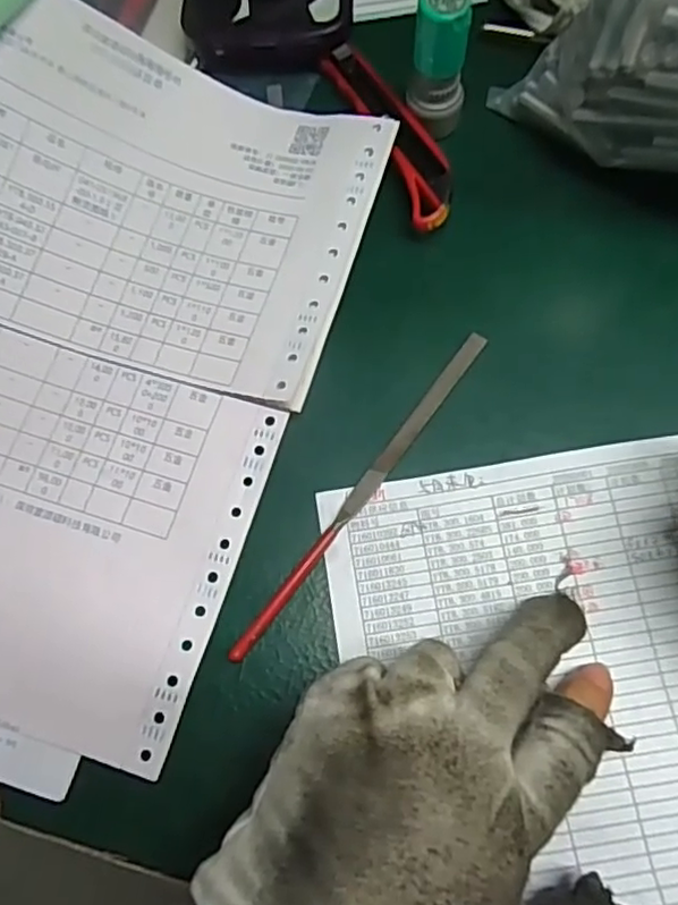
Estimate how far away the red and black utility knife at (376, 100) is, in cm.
31.0
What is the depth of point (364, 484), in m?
0.26
